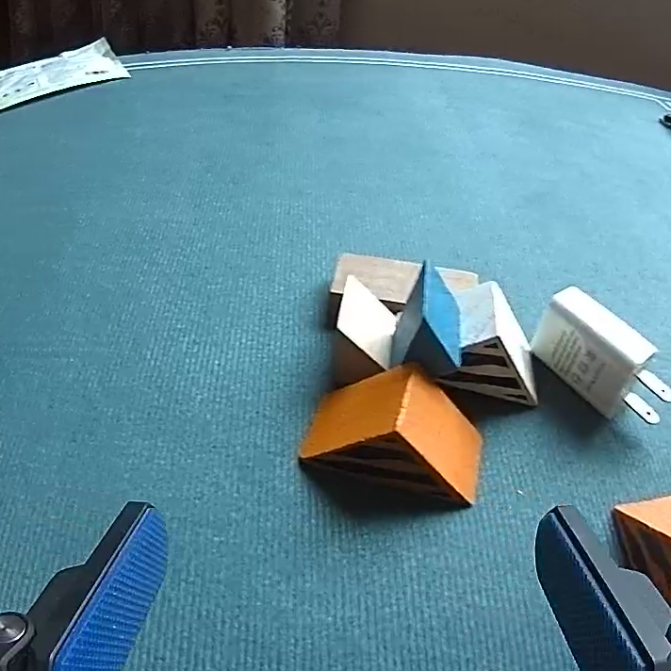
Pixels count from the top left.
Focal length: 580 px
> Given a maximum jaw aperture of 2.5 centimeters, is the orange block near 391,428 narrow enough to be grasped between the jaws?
no
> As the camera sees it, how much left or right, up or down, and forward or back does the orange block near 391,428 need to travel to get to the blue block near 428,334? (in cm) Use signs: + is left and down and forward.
(-1, -3, 1)
